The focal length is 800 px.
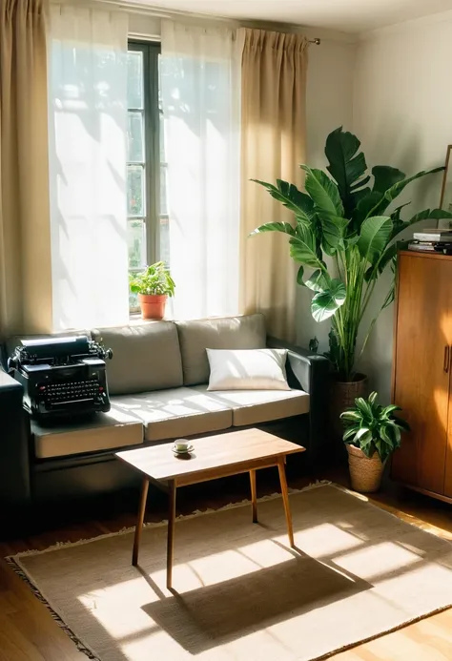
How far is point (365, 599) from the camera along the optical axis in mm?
3197

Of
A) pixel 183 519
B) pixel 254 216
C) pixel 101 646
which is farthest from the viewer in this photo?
pixel 254 216

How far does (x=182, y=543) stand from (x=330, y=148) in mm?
2426

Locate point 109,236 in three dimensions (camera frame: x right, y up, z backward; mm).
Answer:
(-662, 535, -4559)

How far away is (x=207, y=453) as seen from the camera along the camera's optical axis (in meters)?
3.46

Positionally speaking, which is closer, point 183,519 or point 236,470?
point 236,470

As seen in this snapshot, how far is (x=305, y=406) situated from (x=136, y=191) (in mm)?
1619

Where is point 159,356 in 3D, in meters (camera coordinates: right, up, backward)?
(-0.38, -0.15, -4.62)

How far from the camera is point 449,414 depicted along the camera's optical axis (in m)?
4.07

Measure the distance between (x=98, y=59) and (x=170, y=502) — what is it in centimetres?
251

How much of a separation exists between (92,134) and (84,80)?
11.3 inches

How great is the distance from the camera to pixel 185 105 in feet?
15.5

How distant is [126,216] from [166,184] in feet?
1.23

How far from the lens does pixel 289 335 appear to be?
528cm

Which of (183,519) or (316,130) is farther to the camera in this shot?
(316,130)

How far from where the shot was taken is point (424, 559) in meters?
3.57

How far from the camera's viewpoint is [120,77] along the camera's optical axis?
445 centimetres

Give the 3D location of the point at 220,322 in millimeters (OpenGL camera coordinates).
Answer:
(-32, 47, -4934)

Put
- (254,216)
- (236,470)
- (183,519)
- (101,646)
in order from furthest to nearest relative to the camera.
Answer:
(254,216)
(183,519)
(236,470)
(101,646)

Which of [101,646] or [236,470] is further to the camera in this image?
[236,470]

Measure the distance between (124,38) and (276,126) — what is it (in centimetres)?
108

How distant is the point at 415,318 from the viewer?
13.7 ft

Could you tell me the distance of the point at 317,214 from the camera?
180 inches
